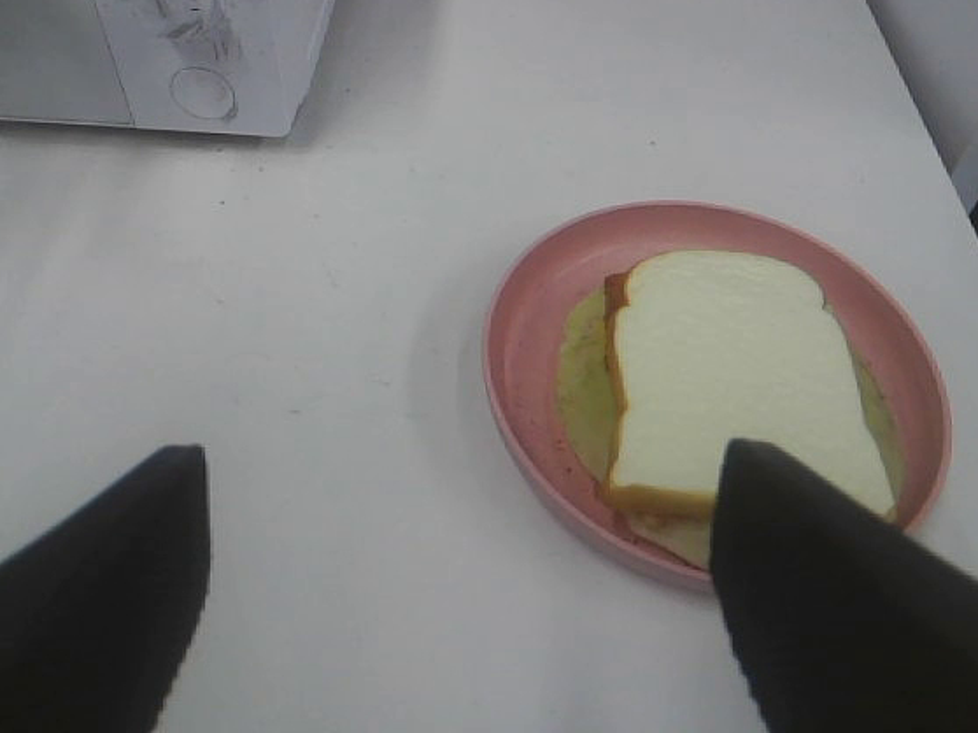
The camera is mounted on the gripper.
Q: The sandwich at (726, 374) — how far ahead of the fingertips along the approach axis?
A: 232 mm
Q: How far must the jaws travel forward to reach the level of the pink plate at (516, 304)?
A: 304 mm
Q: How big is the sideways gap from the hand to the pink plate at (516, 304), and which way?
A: Right: 34 mm
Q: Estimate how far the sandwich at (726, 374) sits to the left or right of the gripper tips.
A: Right: 118 mm
